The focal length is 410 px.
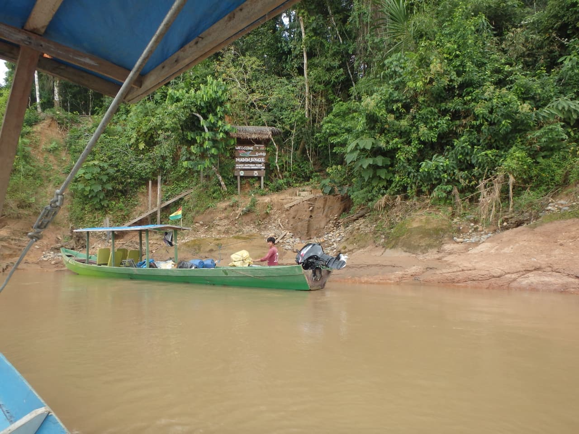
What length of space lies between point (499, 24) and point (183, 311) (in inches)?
530

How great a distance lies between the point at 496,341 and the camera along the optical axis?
203 inches

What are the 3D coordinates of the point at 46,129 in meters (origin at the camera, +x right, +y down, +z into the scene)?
(-12.01, -4.35, 20.34)

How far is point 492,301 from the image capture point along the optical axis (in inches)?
300

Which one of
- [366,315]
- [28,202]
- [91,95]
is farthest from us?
[91,95]

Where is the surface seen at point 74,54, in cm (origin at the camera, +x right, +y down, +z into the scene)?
(-142, -108, 272)

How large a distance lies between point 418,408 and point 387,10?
12739 millimetres

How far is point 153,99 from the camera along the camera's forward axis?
2020 cm

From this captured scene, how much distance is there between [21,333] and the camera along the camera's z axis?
19.0 feet

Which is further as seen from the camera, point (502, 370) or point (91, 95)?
point (91, 95)

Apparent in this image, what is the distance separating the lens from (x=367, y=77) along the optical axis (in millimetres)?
14547

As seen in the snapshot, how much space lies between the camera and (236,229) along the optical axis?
49.6 feet

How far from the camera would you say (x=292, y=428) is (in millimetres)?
3090

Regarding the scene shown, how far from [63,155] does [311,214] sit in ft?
44.0

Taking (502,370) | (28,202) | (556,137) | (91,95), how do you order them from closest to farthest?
(502,370), (556,137), (28,202), (91,95)

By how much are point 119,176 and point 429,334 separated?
15.5 meters

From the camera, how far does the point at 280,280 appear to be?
8953 mm

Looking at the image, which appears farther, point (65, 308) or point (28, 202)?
point (28, 202)

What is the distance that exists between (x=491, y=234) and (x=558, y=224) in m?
1.45

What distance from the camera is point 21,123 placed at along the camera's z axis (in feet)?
8.35

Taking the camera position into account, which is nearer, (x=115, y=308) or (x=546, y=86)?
(x=115, y=308)

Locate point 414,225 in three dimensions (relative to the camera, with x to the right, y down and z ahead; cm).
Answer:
(341, 23, 1123)

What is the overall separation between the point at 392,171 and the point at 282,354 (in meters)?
8.88
